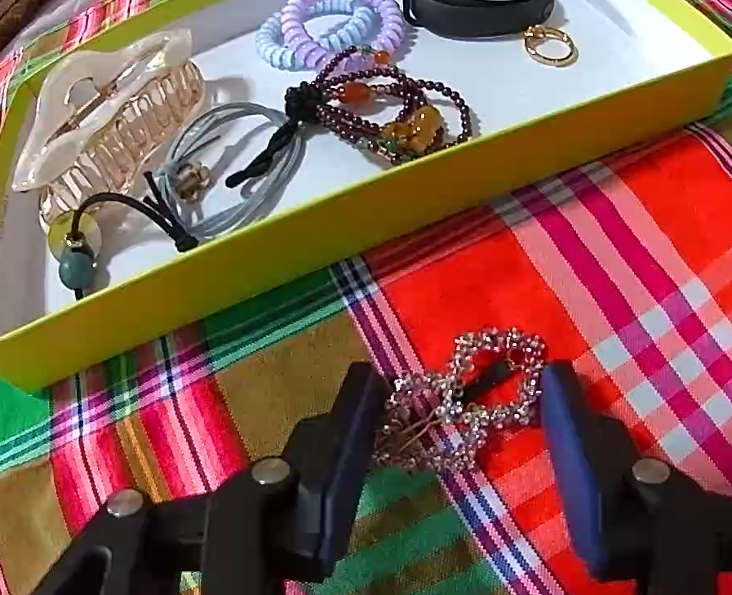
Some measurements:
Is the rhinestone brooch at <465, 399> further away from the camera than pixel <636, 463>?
Yes.
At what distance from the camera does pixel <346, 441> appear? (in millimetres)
About 93 millimetres.
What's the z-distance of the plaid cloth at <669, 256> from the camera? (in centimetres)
About 13.0 centimetres.
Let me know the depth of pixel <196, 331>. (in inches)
About 5.7 inches.
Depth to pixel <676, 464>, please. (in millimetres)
About 105 millimetres.
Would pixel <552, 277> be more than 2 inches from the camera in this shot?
Yes.
